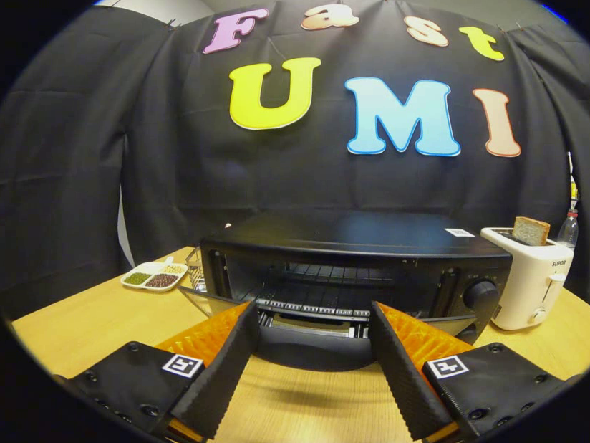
depth check: the black toaster oven at [349, 251] beyond pixel [127, 239]? Answer: no
Farther one, pixel [455, 205] or pixel [150, 273]? Answer: pixel [455, 205]
how much farther is pixel [465, 220] compared to pixel [246, 315]
Measure in centimeters. Answer: about 47.6 centimetres
Range to pixel [381, 129] in centimeters? Answer: about 62.3 centimetres
I want to know how far pixel [381, 129] is from the black toaster oven at [349, 251]. Measure in centimeters. Answer: about 58.2 centimetres
